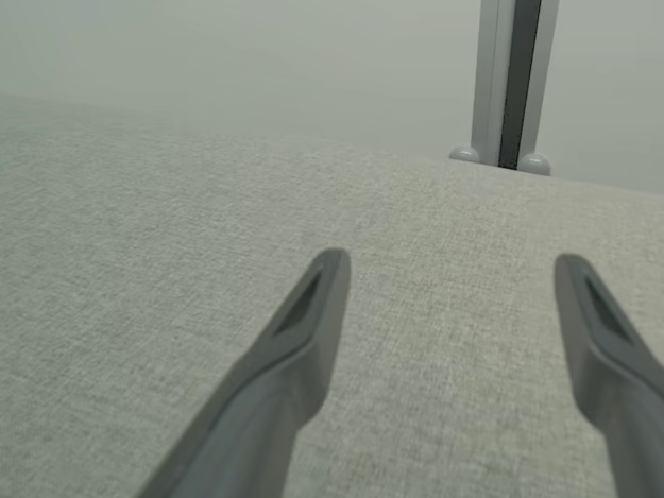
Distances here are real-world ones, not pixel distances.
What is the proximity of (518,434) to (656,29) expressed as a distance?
1.640 feet

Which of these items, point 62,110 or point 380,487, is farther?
point 62,110

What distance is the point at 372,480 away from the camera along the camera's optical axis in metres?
0.131

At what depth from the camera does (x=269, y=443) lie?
7.4 cm

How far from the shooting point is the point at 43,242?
0.239 metres

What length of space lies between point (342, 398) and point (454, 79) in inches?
19.78

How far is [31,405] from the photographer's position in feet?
0.542

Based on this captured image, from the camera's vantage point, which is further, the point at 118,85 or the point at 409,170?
the point at 118,85

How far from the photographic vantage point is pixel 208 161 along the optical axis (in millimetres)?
312

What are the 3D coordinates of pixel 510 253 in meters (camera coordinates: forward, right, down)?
(0.212, 0.075, 0.002)

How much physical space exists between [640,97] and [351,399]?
1.679ft

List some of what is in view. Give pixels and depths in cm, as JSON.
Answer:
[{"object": "grey post", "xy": [503, 21], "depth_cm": 52.7}]

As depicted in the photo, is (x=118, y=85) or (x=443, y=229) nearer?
(x=443, y=229)

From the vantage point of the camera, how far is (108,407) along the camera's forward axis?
0.162 metres

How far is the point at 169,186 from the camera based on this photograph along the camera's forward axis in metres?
0.282

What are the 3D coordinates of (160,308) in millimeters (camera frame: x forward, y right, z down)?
(196, -57, 20)

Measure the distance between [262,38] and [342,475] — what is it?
0.614m

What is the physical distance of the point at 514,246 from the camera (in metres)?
0.217
